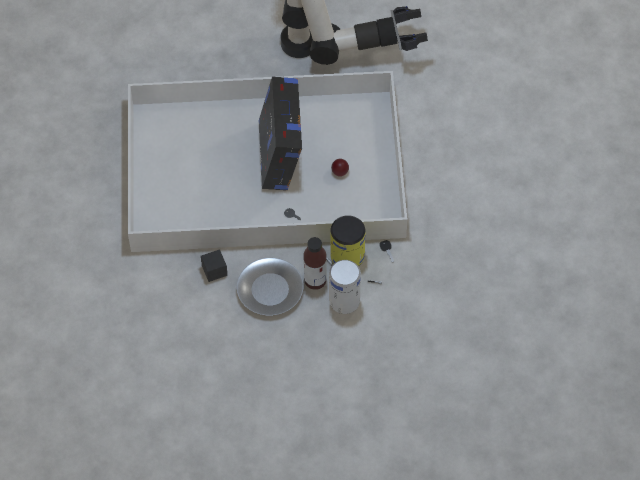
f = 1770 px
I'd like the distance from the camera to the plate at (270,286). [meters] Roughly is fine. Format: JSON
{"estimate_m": 3.8}
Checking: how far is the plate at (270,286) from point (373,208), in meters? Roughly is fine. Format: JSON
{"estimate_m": 0.3}
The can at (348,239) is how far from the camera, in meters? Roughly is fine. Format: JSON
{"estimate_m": 3.7}
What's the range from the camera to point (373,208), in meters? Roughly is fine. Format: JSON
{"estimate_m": 3.9}
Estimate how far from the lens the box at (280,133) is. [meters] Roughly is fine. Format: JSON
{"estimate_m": 3.8}
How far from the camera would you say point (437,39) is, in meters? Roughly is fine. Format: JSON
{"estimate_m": 4.1}
